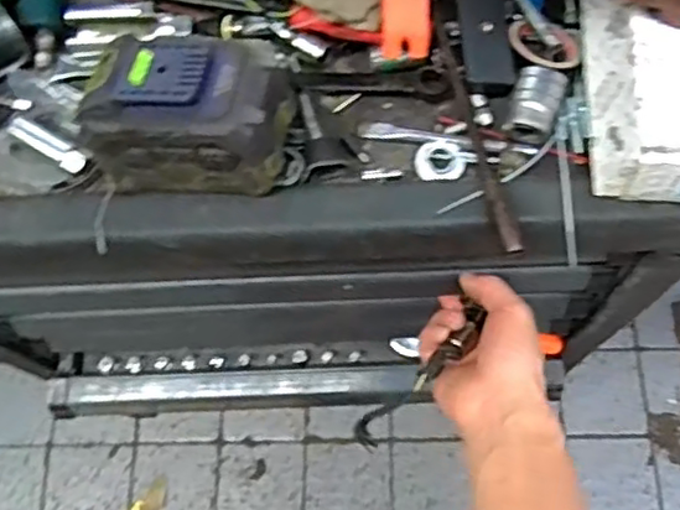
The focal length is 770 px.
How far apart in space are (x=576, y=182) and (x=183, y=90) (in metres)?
0.261

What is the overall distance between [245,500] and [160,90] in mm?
1083

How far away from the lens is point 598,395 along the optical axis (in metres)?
1.425

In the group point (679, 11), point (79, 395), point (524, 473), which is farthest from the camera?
point (79, 395)

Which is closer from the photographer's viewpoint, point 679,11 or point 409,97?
point 679,11

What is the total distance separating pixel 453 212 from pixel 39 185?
0.944 ft

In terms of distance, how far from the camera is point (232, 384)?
2.856 ft

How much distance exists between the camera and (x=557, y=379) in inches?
33.76

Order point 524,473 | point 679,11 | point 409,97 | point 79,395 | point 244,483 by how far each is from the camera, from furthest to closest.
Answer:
point 244,483 → point 79,395 → point 409,97 → point 524,473 → point 679,11

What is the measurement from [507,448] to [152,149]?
0.294 m

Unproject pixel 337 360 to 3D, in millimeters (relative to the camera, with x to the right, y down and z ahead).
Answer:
(-2, 118, 883)

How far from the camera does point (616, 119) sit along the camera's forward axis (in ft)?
1.574

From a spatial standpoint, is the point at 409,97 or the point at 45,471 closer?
the point at 409,97

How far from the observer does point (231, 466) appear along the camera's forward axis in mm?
1416

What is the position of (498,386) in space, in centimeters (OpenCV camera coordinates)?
(11.2, 9.2, 54.8)

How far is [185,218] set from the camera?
0.516m

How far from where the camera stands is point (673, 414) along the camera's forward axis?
139.4 cm

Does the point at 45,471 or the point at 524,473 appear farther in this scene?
the point at 45,471

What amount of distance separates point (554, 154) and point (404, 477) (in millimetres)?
984

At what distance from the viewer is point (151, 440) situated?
1440mm

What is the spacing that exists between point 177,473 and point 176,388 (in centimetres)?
61.6

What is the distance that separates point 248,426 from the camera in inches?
56.39

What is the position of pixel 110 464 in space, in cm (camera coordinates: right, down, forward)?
(-41.1, 37.4, 143.6)
